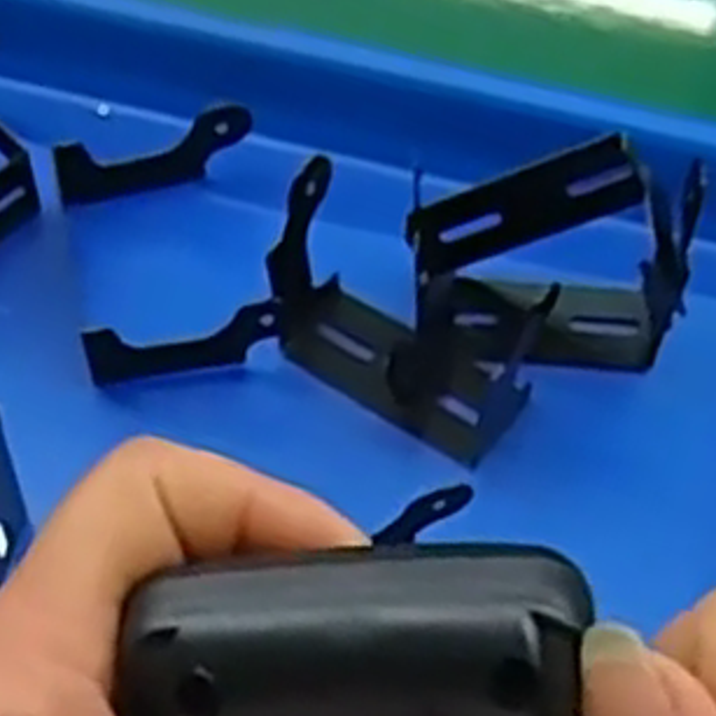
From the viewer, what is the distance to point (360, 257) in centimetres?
41.0

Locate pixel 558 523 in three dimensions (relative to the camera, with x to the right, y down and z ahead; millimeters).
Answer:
(48, 40, 371)

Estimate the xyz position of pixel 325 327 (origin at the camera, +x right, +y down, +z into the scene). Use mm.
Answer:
(-9, -8, 400)

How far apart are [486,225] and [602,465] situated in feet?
0.220

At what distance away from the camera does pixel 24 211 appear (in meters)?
0.408

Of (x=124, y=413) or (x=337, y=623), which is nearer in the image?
(x=337, y=623)

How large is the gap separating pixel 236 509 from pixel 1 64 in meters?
0.215

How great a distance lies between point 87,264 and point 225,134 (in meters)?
0.051

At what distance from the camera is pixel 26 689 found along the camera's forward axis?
0.220m

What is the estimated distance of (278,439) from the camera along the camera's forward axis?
385 millimetres

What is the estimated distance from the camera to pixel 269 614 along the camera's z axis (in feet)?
0.724

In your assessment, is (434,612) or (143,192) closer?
(434,612)

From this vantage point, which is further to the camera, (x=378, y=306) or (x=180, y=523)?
(x=378, y=306)

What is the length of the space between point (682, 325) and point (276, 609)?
8.25 inches

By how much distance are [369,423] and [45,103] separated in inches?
5.08

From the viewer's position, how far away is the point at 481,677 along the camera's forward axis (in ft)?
0.716

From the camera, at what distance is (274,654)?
0.219 m

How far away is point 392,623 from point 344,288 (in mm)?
197

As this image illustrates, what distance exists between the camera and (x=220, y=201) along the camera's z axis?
425 millimetres

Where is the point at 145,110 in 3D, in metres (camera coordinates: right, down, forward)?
(-0.061, -0.071, 0.440)

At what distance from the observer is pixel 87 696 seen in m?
0.224
